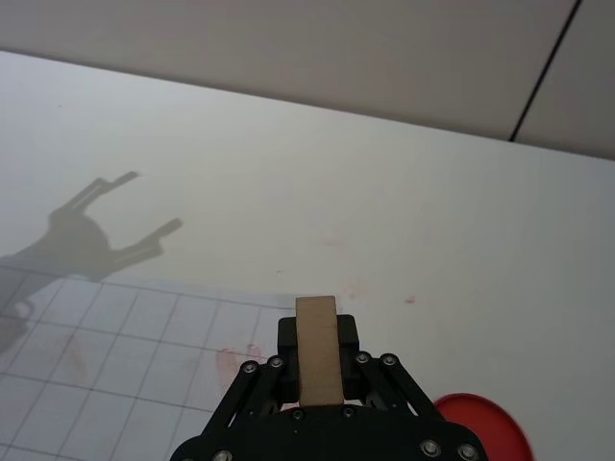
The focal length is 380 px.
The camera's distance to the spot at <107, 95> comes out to 44.3cm.
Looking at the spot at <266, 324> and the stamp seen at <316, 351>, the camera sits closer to the stamp seen at <316, 351>.
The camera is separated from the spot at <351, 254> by 31.6cm.
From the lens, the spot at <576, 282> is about 28.9cm away.
